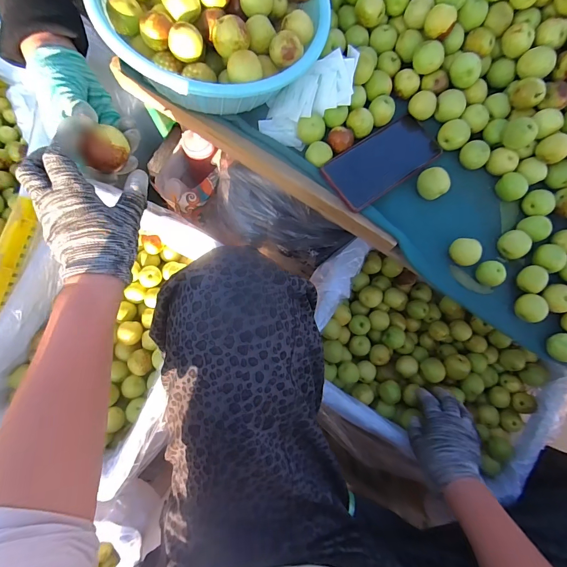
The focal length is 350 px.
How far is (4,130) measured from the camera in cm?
70.1

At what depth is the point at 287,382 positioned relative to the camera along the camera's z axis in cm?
32.7

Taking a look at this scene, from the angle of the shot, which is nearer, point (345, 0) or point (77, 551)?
point (77, 551)

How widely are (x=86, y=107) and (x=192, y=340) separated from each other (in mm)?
239

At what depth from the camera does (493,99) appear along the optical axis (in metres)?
0.474

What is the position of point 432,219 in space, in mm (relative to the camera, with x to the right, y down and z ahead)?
(201, -87, 476)

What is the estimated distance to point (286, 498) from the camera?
1.159ft

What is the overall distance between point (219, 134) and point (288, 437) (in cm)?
38.6

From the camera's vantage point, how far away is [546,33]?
0.455 meters

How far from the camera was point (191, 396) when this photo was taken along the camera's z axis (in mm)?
319

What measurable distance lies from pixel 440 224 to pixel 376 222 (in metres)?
0.093

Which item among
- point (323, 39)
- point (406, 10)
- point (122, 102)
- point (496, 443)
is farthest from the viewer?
point (122, 102)

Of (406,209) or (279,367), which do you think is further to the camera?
(406,209)

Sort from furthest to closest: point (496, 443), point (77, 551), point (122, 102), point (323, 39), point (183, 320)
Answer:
point (122, 102) > point (496, 443) > point (323, 39) > point (183, 320) > point (77, 551)

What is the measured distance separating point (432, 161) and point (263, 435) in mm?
412

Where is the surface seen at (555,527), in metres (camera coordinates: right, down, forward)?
(0.320, 0.287, 0.414)

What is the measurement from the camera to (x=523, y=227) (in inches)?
18.39

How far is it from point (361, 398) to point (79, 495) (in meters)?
0.431

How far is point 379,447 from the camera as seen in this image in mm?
536

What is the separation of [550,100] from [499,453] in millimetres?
532

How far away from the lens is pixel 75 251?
30.5 centimetres

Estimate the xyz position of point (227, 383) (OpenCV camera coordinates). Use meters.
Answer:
(-0.049, 0.088, 0.310)

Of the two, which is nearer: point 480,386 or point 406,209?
point 406,209
